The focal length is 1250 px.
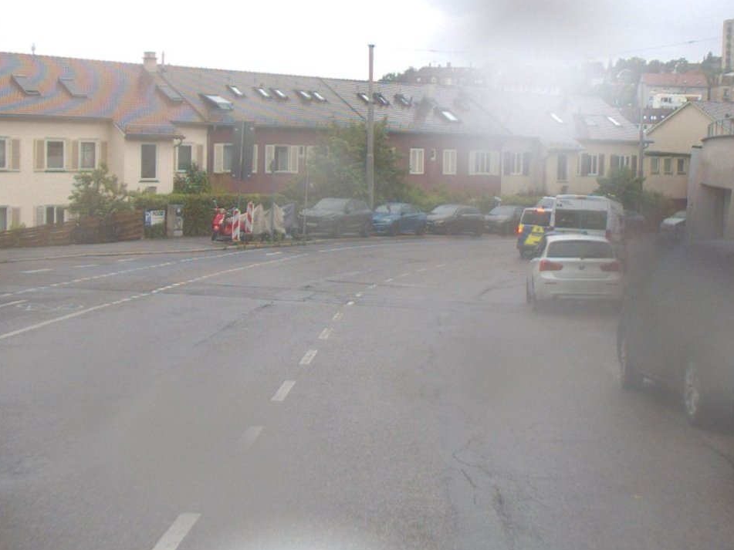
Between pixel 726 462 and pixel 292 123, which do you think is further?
pixel 292 123

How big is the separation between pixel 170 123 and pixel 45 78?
6.31 metres

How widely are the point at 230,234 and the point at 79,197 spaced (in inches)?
366

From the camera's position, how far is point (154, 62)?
66238mm

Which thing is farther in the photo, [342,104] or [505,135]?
[505,135]

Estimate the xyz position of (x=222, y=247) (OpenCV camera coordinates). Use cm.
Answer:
(-491, -91, 4261)

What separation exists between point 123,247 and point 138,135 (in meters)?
20.1

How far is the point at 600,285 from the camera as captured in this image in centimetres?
2317

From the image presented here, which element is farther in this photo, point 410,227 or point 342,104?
point 342,104

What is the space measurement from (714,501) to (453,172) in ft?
231

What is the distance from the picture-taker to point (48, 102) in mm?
58423

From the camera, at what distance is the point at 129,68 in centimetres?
6564

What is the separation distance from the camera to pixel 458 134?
76730 millimetres

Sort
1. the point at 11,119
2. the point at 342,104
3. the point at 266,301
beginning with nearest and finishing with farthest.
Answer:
the point at 266,301 → the point at 11,119 → the point at 342,104

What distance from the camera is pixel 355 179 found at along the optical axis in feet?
197

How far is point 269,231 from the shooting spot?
153 ft

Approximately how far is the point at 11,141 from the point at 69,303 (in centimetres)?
3825

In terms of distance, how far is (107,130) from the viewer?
197 feet

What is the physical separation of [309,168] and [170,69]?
461 inches

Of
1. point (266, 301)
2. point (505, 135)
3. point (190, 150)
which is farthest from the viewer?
point (505, 135)

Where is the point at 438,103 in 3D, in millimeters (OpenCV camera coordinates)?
(4513, -10417, 79060)

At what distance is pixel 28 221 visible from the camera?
57.4 m

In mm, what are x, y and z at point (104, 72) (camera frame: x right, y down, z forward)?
(-13369, -9869, 63845)
